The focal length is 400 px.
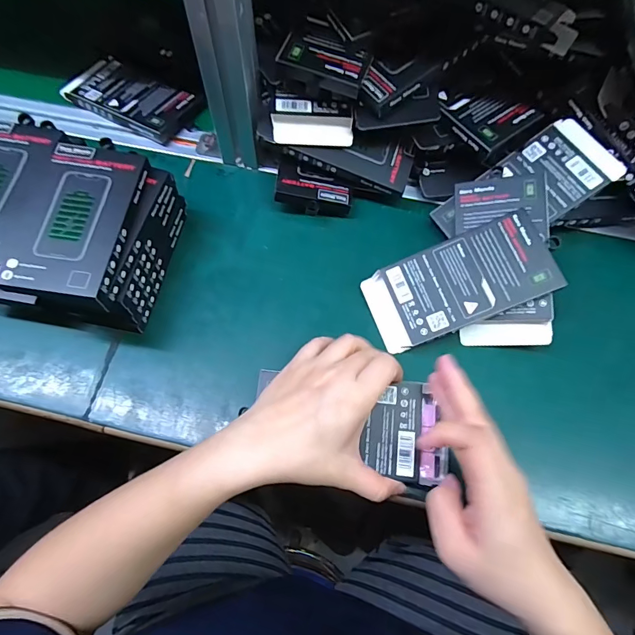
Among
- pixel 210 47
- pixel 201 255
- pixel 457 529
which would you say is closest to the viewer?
pixel 457 529

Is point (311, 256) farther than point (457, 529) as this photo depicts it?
Yes

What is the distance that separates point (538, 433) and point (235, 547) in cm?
38.7

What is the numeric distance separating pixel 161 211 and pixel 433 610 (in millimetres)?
502

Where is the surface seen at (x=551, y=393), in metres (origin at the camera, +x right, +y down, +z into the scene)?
(0.201, 0.067, 0.344)

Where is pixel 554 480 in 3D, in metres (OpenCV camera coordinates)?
(0.193, 0.134, 0.320)

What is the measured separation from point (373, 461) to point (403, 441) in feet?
0.094

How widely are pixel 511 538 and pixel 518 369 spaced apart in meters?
0.162

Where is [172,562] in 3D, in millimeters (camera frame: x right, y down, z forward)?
(-172, 290, 446)

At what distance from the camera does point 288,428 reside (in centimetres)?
26.6

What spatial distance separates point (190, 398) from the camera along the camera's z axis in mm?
337

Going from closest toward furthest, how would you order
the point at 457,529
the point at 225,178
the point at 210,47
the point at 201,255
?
the point at 457,529, the point at 210,47, the point at 201,255, the point at 225,178

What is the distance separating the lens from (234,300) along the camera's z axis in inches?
14.71

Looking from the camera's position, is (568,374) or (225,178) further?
(225,178)

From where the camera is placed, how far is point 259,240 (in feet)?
1.336

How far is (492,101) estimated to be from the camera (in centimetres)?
40.1

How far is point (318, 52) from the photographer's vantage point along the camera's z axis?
364mm

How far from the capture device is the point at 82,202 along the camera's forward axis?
31.7cm

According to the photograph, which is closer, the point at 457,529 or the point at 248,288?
the point at 457,529

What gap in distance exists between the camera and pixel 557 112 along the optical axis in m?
0.409

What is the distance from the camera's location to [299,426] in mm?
267

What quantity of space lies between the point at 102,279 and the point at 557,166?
40.3 cm
